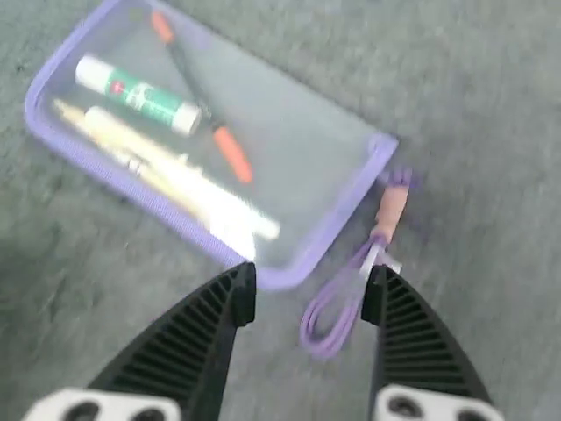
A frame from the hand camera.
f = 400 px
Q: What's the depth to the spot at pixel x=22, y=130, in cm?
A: 27.2
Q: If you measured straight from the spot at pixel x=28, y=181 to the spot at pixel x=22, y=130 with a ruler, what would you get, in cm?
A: 3.6
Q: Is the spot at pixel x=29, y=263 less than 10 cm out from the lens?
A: No
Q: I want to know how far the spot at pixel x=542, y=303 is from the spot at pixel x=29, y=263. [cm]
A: 34.5
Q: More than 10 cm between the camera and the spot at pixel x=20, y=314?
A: Yes
